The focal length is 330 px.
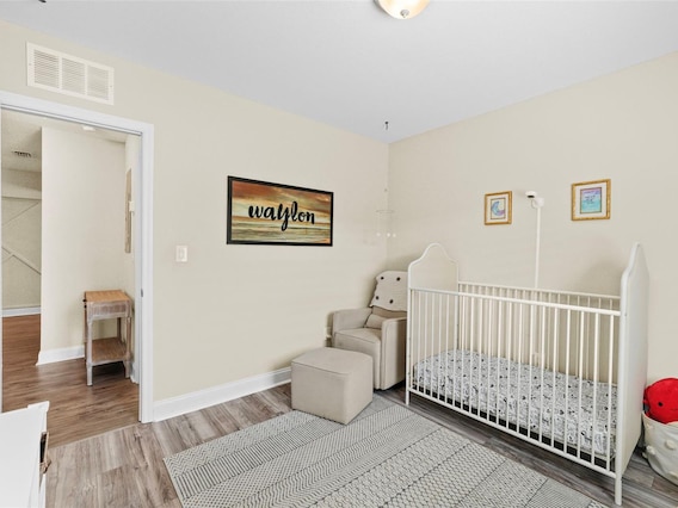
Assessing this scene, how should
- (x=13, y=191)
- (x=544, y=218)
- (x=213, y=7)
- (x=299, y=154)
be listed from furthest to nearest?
(x=13, y=191)
(x=299, y=154)
(x=544, y=218)
(x=213, y=7)

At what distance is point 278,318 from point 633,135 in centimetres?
295

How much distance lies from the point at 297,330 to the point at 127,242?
209 cm

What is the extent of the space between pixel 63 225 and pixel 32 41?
7.36ft

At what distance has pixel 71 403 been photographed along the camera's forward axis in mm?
2657

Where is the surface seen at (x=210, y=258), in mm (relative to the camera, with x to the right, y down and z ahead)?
(-988, 33, 2631)

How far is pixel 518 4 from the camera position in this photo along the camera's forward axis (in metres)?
1.57

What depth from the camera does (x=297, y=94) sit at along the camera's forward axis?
265 centimetres

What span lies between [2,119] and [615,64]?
16.2 ft

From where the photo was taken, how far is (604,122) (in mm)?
2198

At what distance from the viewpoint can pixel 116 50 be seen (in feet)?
7.04

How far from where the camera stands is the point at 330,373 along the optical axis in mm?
2360

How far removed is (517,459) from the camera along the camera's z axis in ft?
6.29

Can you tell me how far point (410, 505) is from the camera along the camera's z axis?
62.8 inches

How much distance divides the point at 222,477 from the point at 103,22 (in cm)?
255

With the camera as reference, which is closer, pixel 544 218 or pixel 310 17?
pixel 310 17

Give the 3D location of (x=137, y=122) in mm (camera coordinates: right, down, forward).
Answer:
(-1341, -883, 2295)

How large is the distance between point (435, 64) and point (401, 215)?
1.72 metres

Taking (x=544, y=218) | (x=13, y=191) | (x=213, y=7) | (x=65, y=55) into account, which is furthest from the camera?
(x=13, y=191)

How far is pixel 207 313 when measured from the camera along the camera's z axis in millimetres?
2620

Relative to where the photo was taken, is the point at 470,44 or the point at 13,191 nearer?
the point at 470,44

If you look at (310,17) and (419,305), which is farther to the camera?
(419,305)

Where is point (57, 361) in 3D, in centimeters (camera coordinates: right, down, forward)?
(-290, 112, 358)
